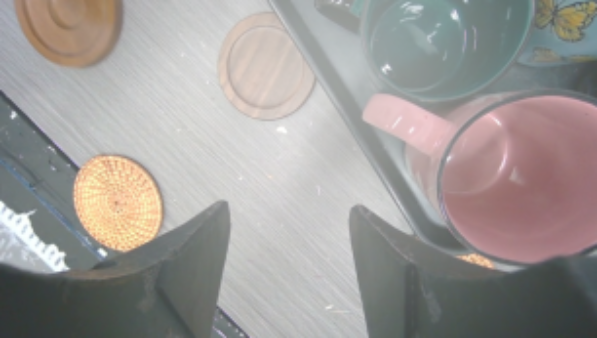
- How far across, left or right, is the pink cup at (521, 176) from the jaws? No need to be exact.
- 17 centimeters to the right
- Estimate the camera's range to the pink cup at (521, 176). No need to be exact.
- 22 centimeters
